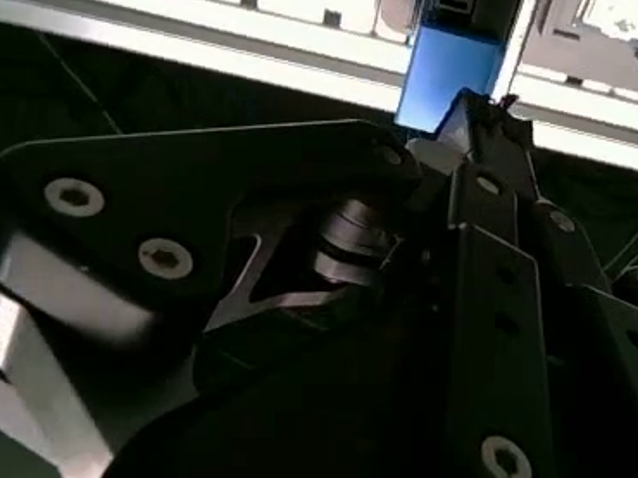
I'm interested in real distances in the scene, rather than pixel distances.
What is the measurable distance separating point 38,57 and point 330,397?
4.480 feet

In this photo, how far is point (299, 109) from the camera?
1251mm

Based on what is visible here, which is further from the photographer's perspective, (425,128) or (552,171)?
(552,171)

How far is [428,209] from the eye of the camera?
0.114m

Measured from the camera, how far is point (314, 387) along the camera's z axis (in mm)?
75

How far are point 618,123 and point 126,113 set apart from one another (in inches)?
44.82

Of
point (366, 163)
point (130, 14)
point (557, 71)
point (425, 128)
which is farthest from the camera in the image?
point (130, 14)

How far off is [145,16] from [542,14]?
0.614ft

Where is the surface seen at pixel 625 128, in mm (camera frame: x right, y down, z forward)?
(153, -55, 323)

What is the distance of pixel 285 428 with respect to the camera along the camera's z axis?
2.75 inches

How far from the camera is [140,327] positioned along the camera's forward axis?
0.243 feet

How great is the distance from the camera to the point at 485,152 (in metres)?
0.131

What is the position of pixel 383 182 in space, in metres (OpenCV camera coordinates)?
(0.011, -0.009, 0.109)

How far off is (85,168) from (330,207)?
0.038 m

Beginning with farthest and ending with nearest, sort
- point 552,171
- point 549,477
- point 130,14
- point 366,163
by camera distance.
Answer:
point 552,171, point 130,14, point 366,163, point 549,477

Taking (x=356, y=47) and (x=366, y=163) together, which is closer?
(x=366, y=163)

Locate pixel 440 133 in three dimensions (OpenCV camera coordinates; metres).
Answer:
(0.029, -0.025, 0.157)

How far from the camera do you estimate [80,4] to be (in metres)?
0.334

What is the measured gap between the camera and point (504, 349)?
80 mm

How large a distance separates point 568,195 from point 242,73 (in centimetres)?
105.4

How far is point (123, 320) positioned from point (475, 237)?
0.049 m

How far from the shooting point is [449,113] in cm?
15.8

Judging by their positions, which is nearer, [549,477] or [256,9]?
[549,477]
